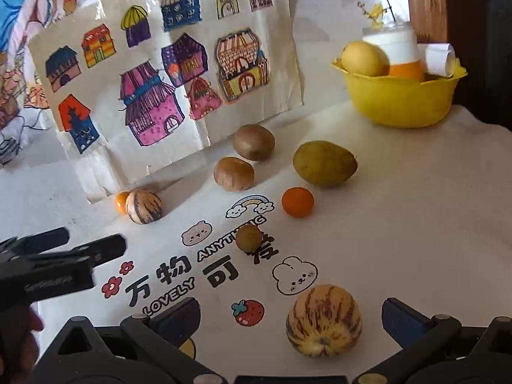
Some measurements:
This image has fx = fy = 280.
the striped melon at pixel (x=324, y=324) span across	5.0 centimetres.
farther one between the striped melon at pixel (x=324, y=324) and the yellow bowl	The yellow bowl.
